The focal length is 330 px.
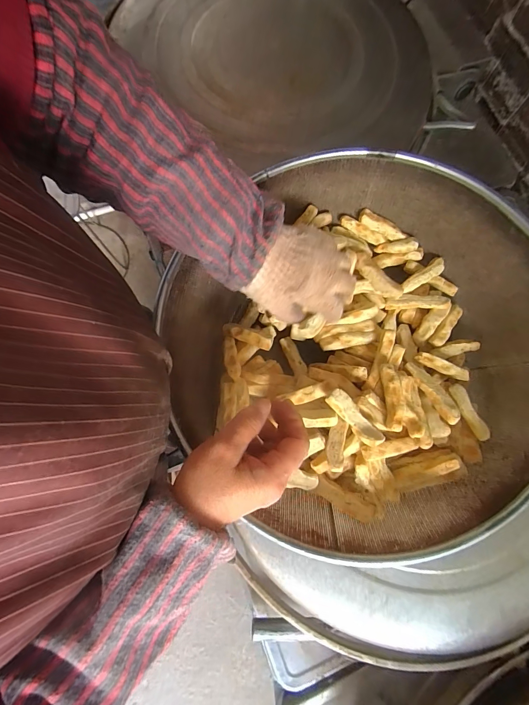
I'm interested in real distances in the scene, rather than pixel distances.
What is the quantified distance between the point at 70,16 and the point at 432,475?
0.503 meters

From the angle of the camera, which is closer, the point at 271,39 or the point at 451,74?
the point at 271,39

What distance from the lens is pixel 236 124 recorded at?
55.3 centimetres

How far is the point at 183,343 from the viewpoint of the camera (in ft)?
1.277

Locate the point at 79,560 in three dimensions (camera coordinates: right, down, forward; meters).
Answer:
(-0.106, 0.119, 0.190)

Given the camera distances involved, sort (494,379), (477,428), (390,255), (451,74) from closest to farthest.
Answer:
(477,428) → (494,379) → (390,255) → (451,74)

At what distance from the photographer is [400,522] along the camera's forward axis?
0.356 m

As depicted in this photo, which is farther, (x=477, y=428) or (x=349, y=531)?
(x=477, y=428)

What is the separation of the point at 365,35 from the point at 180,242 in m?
0.616

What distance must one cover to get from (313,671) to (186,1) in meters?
1.125

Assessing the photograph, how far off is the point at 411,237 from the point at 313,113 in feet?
0.960

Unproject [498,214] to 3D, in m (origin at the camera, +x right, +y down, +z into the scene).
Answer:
(0.273, -0.160, 0.387)

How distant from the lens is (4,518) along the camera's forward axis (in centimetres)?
13.6

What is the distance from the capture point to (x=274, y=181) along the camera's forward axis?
40.8 cm

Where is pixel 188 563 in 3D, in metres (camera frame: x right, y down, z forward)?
(-0.054, 0.150, 0.236)

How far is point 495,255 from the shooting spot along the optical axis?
1.351ft

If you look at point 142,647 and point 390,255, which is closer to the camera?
point 142,647

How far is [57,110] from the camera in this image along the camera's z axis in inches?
9.55

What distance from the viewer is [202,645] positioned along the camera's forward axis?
1.074m

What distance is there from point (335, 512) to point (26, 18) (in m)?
0.476

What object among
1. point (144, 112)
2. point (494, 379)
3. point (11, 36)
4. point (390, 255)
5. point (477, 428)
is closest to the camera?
point (11, 36)

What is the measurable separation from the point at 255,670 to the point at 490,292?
1305mm

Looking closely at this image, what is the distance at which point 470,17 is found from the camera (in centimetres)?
76.4
